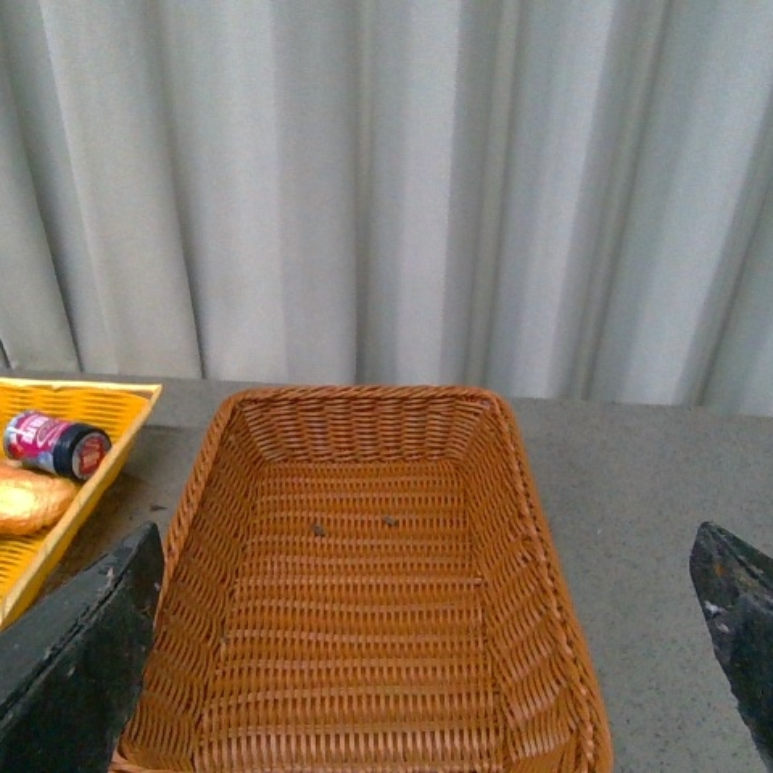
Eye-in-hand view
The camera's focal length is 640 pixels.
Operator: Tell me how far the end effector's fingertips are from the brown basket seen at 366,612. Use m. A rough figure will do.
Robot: 0.34 m in a straight line.
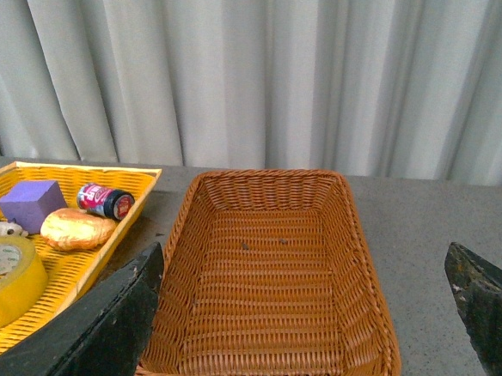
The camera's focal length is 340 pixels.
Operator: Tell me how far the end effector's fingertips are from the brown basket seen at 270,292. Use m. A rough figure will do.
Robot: 0.34 m in a straight line.
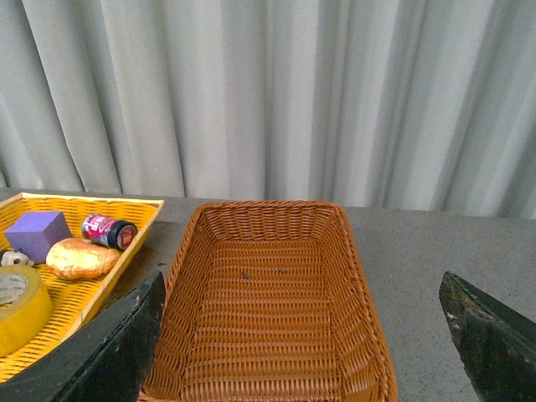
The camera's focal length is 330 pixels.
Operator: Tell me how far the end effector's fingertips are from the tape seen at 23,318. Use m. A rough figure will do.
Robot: 0.42 m in a straight line.
